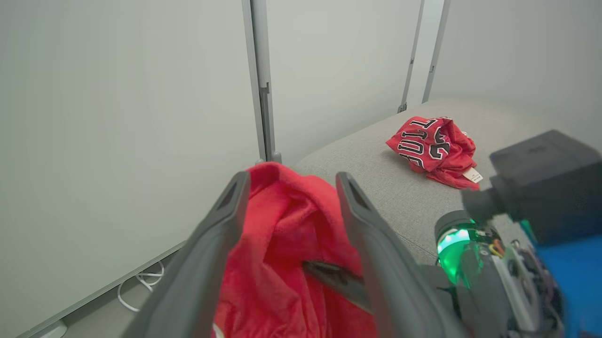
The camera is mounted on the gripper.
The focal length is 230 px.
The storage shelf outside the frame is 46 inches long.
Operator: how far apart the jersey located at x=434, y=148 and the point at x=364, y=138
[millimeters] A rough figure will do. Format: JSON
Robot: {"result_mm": 242}
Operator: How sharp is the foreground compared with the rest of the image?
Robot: The closest parts look blurry.
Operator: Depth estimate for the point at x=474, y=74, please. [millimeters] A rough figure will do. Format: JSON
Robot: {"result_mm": 1086}
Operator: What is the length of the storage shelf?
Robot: The storage shelf is 46 inches long.
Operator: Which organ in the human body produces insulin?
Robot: The pancreas
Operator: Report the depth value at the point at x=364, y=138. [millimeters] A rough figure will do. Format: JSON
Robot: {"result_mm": 675}
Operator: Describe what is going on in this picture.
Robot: Dark gripper fingers are positioned around a piece of red fabric in the foreground. Another red garment with black and white lettering lies crumpled on a grey surface further back. Pale panels stand behind them, and part of a machine with a green light is visible on the right.
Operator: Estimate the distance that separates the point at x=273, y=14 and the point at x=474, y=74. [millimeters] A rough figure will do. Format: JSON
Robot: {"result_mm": 1012}
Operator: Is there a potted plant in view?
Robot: No, there isn't.
